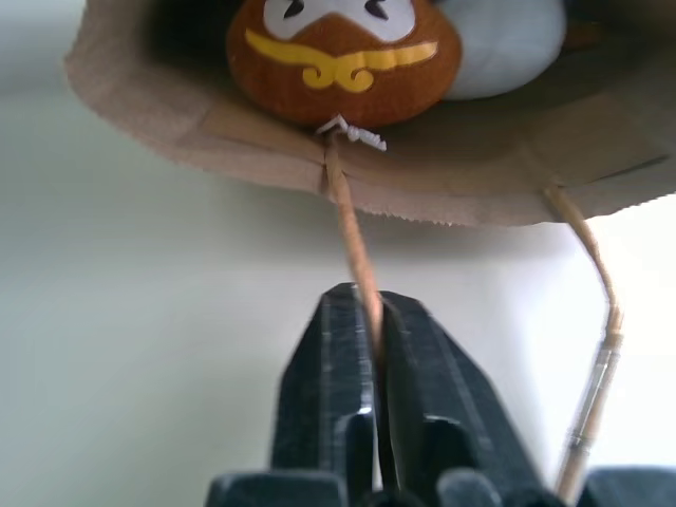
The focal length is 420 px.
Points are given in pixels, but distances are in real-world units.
[INFO] the point at (346,100) to the point at (377,200) straight line: 3.6 cm
[INFO] the point at (339,29) z distance from camera: 11.7 cm
[INFO] depth of the point at (634,202): 11.6 cm
